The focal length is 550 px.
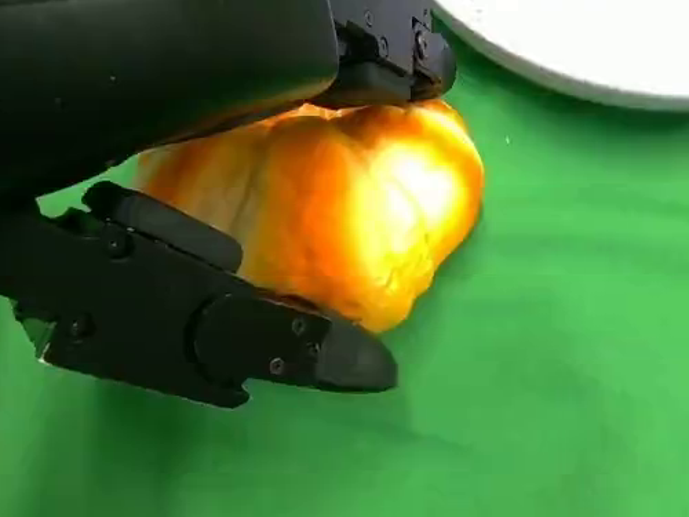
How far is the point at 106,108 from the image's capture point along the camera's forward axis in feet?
0.20

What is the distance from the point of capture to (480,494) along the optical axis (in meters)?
0.14

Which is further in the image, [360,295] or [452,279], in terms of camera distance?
[452,279]

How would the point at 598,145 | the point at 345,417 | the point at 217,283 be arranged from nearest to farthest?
the point at 217,283, the point at 345,417, the point at 598,145

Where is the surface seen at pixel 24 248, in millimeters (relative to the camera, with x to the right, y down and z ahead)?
(-43, -1, 72)

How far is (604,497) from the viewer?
14.0 centimetres

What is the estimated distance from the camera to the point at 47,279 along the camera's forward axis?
7.4 cm

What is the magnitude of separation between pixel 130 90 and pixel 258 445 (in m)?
0.11

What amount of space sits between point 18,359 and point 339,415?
0.10 m

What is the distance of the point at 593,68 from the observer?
0.19 m

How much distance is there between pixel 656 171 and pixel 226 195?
13.8cm

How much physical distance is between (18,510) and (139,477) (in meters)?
0.03

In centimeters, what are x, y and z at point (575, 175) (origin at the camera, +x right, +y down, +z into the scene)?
(7.5, -2.7, 17.4)

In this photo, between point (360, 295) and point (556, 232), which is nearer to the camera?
point (360, 295)

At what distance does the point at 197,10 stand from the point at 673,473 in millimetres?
155

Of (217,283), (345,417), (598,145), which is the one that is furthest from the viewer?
(598,145)

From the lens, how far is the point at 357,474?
14.5 centimetres

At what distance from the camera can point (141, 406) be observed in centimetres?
15.4

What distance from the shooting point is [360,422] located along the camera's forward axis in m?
0.15

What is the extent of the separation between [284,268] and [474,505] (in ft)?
0.26

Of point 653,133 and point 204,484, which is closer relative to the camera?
point 204,484

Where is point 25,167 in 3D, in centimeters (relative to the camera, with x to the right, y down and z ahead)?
(-3.6, -1.0, 6.0)

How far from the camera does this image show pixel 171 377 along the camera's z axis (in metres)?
0.09
